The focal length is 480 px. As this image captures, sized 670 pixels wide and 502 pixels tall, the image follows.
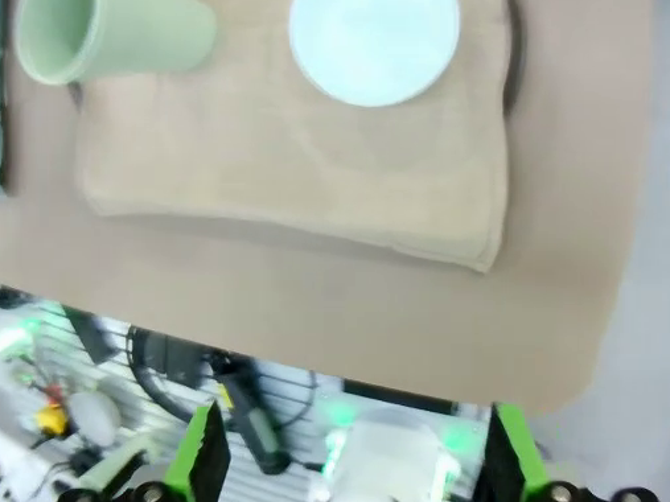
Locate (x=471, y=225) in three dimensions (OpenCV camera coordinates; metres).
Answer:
(0.103, -0.020, 0.355)

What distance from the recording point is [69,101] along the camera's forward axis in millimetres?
464

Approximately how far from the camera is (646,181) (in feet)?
3.525

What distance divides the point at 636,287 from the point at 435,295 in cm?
106.4

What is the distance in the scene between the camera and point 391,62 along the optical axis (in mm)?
303

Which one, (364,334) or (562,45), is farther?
(364,334)

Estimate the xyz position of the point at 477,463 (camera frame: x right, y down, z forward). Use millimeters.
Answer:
(192, 285, 584)

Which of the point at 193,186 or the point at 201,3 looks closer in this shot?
the point at 201,3

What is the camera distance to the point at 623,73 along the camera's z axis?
30.2cm

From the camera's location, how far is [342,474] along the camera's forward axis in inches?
21.03

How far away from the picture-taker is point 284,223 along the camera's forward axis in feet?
1.340

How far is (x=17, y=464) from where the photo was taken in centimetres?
90.8

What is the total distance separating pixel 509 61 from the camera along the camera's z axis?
0.309m

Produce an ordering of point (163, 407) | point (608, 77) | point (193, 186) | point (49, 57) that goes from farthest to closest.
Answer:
point (163, 407)
point (193, 186)
point (608, 77)
point (49, 57)

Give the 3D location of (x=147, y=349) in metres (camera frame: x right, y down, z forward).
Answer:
(-0.299, 0.153, 0.712)

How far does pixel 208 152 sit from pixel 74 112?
0.623 feet

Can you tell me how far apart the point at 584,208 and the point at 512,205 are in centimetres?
5.9

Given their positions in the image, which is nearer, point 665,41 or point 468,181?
point 468,181

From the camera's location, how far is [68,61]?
0.292 m

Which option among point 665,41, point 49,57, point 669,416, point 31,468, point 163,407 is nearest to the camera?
point 49,57

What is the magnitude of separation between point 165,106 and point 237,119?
7.9cm

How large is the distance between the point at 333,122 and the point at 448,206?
113 millimetres

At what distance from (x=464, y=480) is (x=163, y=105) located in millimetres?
593
